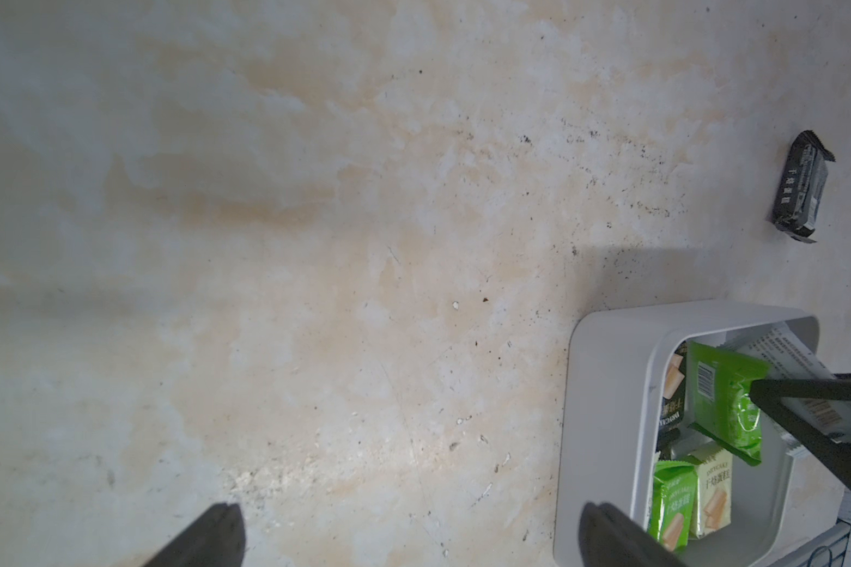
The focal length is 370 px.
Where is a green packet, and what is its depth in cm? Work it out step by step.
Position in the image: (721, 370)
Endpoints: (720, 444), (730, 351)
Span in pixels = sqrt((730 - 720)**2 + (444 - 351)**2) = 94 px
True span ~ 6.6 cm
Distance = focal length * true span / span in pixels = 370 * 6.6 / 94 = 26.0 cm
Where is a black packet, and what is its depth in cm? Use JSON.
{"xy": [797, 202], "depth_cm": 30.4}
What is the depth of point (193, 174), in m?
0.141
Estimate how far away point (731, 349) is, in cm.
25.8
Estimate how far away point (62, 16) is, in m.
0.120
